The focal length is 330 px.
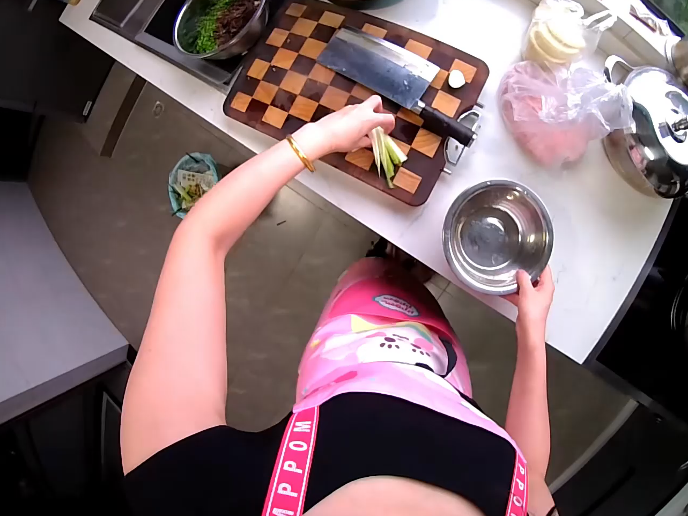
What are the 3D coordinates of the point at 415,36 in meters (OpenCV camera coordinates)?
(0.118, -0.387, 0.473)

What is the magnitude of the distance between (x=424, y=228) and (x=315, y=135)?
250mm

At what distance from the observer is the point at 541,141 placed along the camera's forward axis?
1.470ft

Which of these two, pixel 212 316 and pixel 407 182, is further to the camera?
pixel 407 182

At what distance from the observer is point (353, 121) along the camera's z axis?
0.438 m

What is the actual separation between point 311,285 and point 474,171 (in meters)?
0.967

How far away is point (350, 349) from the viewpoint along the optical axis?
48.3 cm

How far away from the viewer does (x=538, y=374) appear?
0.379 m

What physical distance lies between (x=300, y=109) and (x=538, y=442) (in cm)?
64.6

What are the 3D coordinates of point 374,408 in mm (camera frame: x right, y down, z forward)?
(22, 124, 249)

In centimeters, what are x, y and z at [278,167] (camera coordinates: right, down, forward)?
(-8.0, -10.5, 37.7)

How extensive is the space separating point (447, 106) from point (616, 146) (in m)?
0.310

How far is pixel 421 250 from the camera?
1.808ft

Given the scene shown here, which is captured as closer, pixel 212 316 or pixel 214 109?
pixel 212 316

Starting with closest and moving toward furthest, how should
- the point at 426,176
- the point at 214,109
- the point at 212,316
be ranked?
the point at 212,316
the point at 426,176
the point at 214,109

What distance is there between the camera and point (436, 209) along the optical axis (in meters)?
0.540

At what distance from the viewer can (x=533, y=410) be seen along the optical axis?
36.4 centimetres

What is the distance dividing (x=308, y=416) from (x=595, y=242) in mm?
560

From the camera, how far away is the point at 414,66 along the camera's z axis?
47.4 cm

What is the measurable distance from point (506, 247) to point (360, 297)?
1.021 ft

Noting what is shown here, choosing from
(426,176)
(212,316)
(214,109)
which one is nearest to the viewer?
(212,316)

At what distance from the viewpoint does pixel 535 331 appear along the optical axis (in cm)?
39.3
